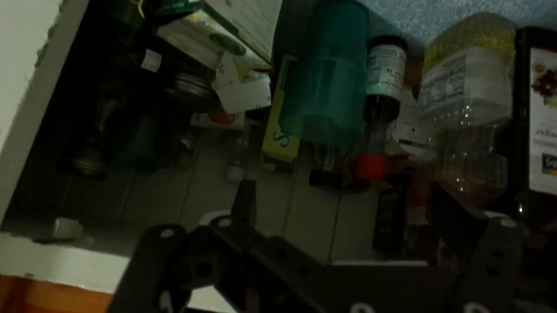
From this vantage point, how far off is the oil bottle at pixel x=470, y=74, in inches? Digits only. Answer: 11.8
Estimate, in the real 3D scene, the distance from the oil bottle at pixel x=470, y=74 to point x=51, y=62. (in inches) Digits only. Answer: 13.1
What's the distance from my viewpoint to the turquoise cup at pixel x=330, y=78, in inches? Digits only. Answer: 12.1
